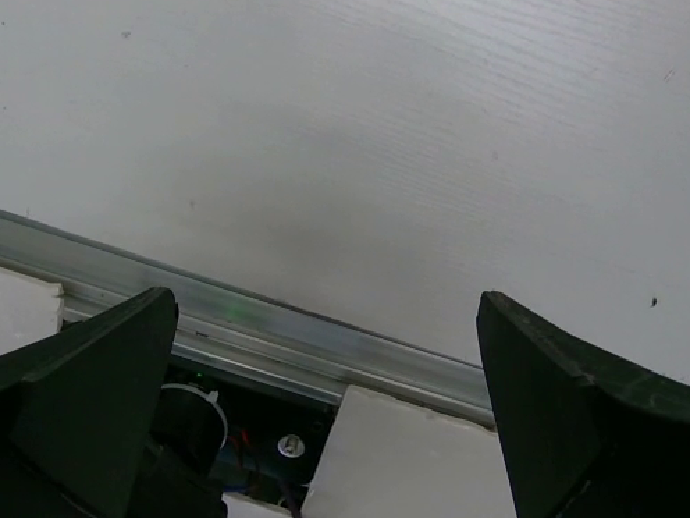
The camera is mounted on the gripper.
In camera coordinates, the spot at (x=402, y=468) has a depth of 0.39 m.
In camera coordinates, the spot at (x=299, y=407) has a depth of 0.39 m.
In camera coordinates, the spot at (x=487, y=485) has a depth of 0.39 m.
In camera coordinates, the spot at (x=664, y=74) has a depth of 0.29 m.
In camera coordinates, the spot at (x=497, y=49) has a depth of 0.29 m.
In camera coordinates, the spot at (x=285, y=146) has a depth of 0.32 m.
